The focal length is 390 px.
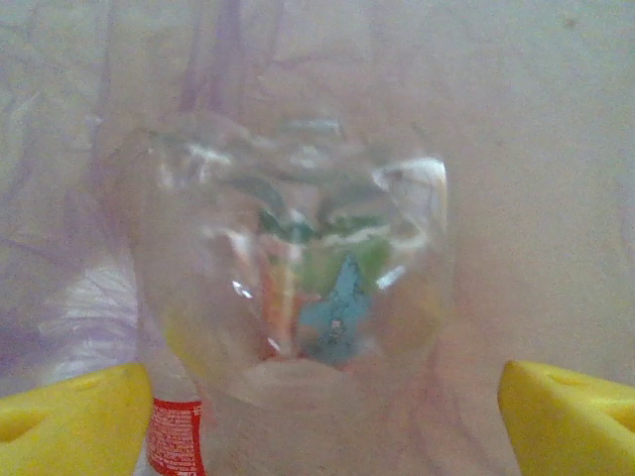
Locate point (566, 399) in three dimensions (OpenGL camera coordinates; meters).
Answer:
(0.045, -0.029, -0.070)

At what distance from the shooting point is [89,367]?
0.842 feet

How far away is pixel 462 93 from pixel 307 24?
6.99 inches

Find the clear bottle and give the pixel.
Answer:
(299, 288)

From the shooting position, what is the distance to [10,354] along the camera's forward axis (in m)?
0.246

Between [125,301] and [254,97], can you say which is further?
[254,97]

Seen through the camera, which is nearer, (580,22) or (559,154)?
(580,22)

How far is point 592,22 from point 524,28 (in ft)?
0.206

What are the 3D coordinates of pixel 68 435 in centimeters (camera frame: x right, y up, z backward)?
(-4.3, -3.4, -6.7)

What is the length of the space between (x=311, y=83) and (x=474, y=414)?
320mm

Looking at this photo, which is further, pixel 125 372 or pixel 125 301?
pixel 125 301

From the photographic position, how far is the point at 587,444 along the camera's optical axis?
6.4 centimetres

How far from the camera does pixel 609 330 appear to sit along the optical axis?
37.8 centimetres

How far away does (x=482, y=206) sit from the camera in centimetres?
37.8

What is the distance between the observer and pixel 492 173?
393 mm

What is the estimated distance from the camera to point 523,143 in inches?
16.38

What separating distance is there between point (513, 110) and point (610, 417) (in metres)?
0.431

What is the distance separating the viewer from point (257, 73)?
0.347 m
